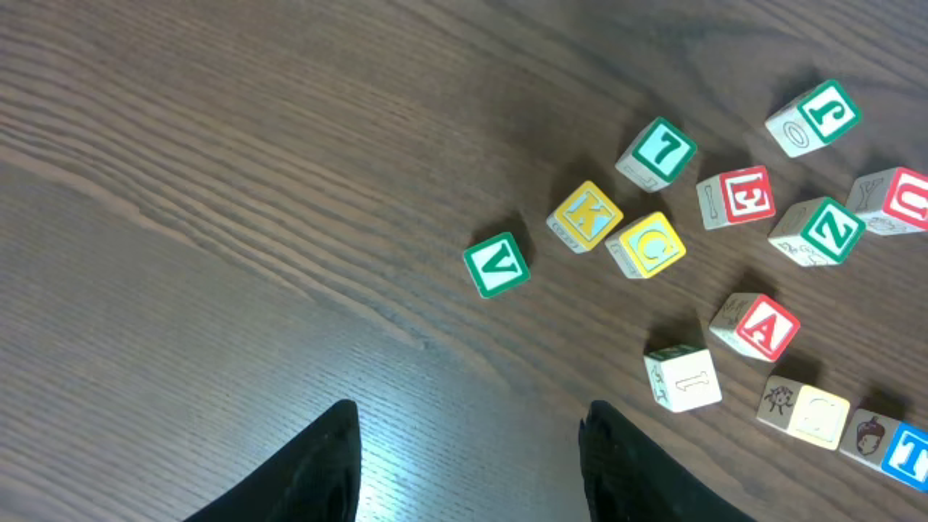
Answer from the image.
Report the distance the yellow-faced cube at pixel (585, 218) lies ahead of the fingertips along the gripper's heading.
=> About 18.4 cm.
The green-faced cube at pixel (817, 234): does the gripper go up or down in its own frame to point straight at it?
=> Move down.
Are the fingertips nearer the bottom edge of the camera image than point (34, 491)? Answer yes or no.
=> No.
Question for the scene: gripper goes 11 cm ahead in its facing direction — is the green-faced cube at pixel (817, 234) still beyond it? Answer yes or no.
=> Yes
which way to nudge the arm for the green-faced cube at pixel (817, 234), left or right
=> Confirmed: right.
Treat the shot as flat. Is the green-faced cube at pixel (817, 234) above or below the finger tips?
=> The green-faced cube at pixel (817, 234) appears above the finger tips in the shot.
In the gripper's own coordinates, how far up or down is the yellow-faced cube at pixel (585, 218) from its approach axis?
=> Move 2.5 cm down.
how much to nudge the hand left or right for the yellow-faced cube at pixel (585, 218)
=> I'd say 6.8 cm to the right.
